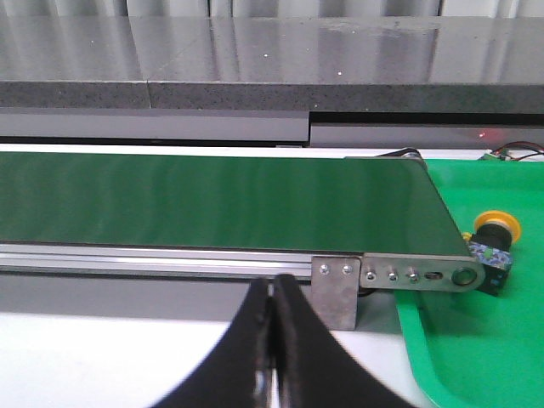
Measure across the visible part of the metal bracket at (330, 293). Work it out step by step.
Real size: about 3.3 cm
Edge pixels: (311, 293), (357, 293)
Size in pixels = 357 - 311 = 46 px
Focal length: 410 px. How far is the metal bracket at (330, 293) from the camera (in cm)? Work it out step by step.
Depth = focal length * real size / size in pixels = 410 * 3.3 / 46 = 29.4 cm
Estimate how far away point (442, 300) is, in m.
0.341
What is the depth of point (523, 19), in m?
1.001
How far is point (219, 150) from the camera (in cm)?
61.6
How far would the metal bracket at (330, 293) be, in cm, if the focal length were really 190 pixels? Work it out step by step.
Depth = focal length * real size / size in pixels = 190 * 3.3 / 46 = 13.6 cm
